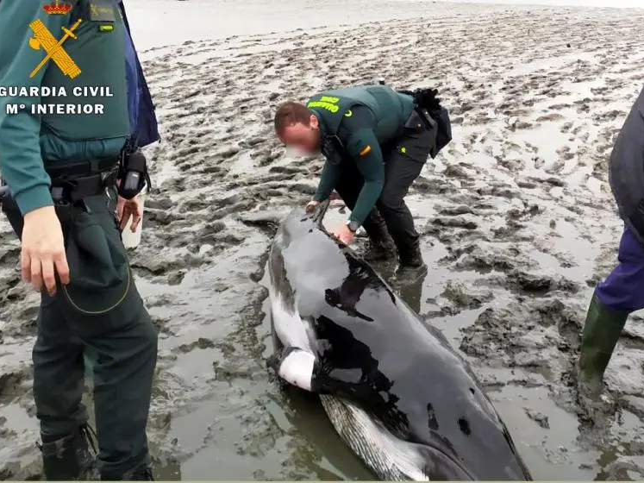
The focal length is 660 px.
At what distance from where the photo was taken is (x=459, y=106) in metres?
10.8

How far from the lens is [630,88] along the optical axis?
11825 mm

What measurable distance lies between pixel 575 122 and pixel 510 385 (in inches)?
260

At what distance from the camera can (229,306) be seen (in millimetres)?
5252

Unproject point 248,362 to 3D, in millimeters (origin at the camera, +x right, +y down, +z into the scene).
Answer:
(-506, 837, 4537)

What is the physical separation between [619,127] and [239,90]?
246 inches

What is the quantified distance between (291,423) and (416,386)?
0.89 metres

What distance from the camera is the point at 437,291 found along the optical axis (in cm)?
553

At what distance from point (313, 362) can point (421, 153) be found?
2601mm

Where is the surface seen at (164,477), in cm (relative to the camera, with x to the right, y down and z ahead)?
(-84, 126, 351)

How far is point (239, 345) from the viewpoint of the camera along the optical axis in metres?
4.76

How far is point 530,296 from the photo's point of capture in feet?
17.6

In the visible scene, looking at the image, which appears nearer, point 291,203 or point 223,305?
point 223,305

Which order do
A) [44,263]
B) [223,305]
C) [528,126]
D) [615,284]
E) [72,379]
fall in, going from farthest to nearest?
[528,126] → [223,305] → [615,284] → [72,379] → [44,263]

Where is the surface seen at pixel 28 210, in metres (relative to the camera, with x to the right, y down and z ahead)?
(-1.10, -0.12, 2.46)

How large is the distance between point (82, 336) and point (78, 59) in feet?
3.90

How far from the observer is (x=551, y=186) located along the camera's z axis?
749cm

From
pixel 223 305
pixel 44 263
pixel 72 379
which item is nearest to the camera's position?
pixel 44 263

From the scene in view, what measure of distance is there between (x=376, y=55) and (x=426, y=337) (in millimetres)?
12519

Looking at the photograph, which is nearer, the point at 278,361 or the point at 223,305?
the point at 278,361

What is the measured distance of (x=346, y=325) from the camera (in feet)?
13.1

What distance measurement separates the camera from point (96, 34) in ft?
8.69

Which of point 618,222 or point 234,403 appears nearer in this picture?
point 234,403
